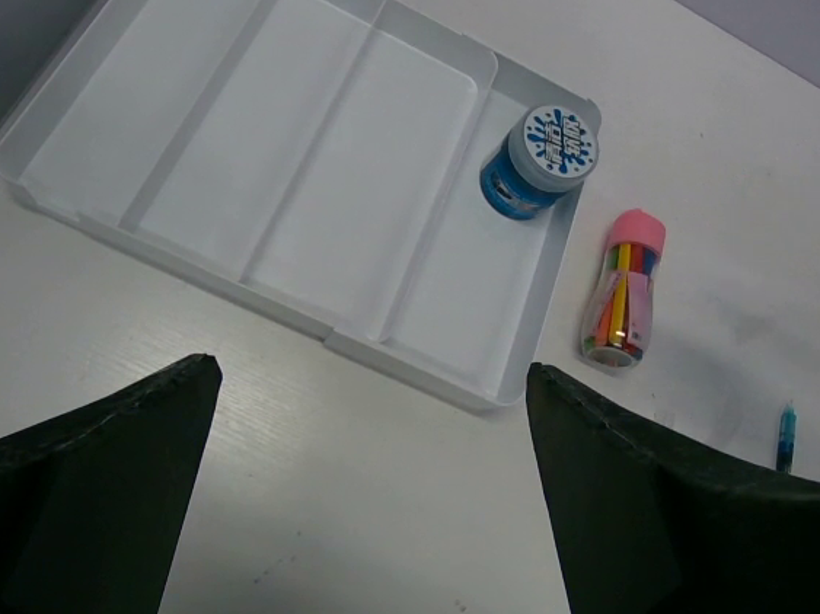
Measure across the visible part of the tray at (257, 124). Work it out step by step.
Real size ≈ 37.0 cm
Edge pixels: (80, 39), (558, 263)
Apparent size = √((558 - 80)² + (263 - 39)²) = 528 px
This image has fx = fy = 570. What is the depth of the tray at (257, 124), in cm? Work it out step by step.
Distance from the camera = focal length · real size / apparent size = 570 · 37.0 / 528 = 39.9 cm
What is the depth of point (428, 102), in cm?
46.7
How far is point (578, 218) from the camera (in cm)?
48.2
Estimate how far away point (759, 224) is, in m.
0.539
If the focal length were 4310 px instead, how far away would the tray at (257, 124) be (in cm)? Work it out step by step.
Distance from the camera = focal length · real size / apparent size = 4310 · 37.0 / 528 = 302.0 cm
